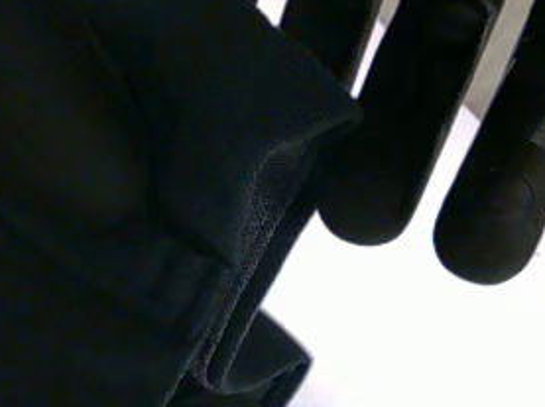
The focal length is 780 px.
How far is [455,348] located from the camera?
1.247ft

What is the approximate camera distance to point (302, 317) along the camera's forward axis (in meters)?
0.326

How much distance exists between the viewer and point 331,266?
37.0cm

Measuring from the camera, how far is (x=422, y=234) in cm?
45.7

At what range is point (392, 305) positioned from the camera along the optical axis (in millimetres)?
376

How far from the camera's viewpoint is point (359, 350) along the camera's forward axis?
33.2 centimetres

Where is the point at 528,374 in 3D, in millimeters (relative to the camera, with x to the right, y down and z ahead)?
(134, 90, 406)

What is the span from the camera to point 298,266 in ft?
1.159

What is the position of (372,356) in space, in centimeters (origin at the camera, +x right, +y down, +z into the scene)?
(4.4, 6.7, 33.5)

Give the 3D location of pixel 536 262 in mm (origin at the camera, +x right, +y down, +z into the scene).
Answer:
(179, 41, 532)

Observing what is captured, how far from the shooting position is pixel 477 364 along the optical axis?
38.2 cm

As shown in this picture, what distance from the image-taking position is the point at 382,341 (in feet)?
1.146
